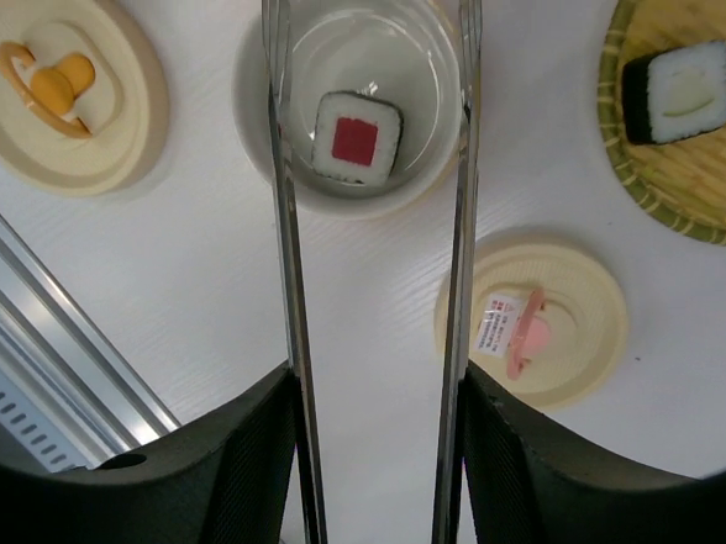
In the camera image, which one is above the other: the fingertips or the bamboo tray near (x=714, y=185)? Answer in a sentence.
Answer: In the camera image, the bamboo tray near (x=714, y=185) is above the fingertips.
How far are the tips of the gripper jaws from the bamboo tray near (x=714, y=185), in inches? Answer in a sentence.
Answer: The bamboo tray near (x=714, y=185) is located 8.8 inches from the end effector's fingertips.
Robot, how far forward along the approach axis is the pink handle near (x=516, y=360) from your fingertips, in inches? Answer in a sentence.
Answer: Projected onto the approach axis, the distance from the fingertips to the pink handle near (x=516, y=360) comes to 3.2 inches.
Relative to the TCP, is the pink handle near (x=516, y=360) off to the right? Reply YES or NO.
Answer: YES
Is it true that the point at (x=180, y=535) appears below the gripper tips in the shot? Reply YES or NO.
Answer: YES.
